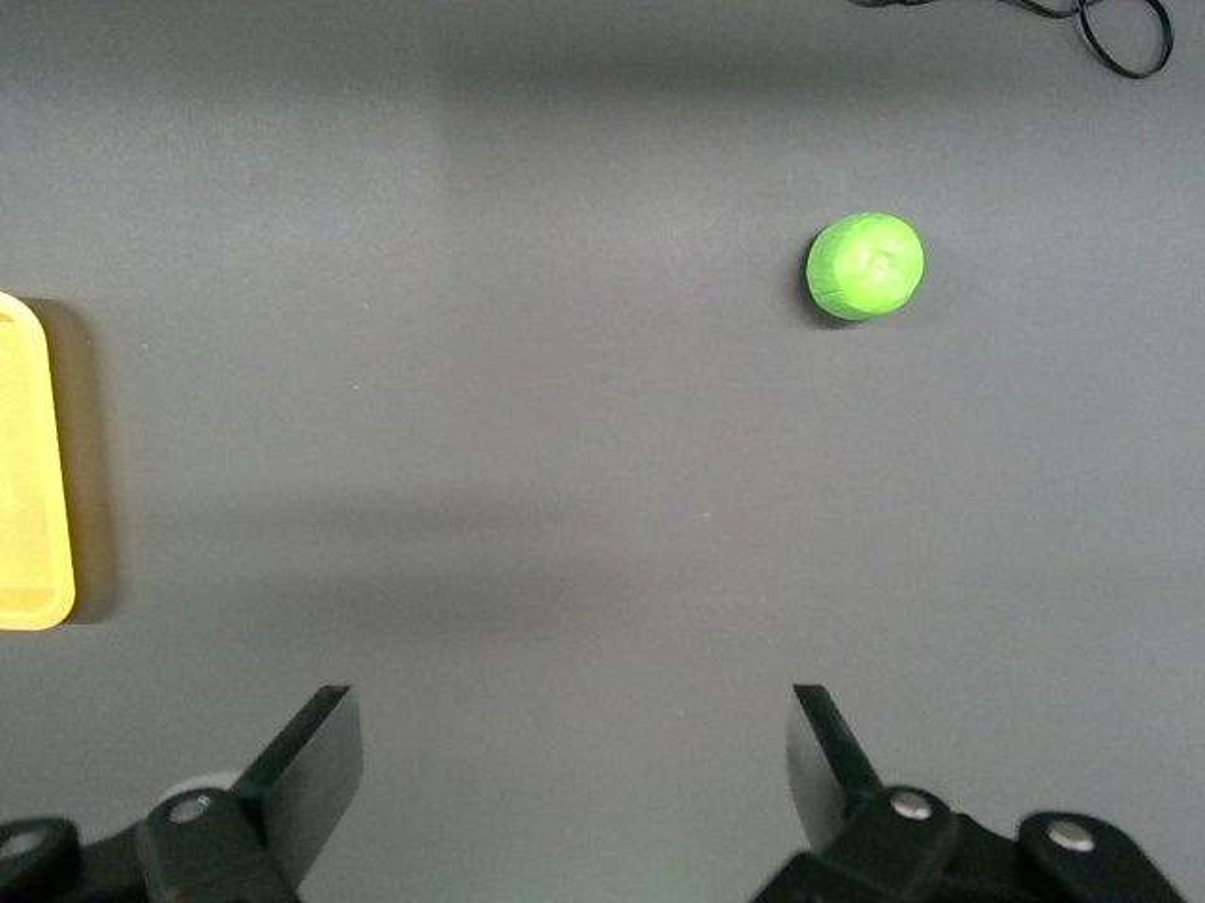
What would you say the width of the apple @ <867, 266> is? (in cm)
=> About 7.8 centimetres.
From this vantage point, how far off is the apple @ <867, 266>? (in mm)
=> About 474 millimetres.
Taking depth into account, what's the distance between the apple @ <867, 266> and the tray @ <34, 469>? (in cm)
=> About 64.5 centimetres.
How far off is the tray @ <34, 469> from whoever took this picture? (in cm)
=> About 57.2 centimetres.
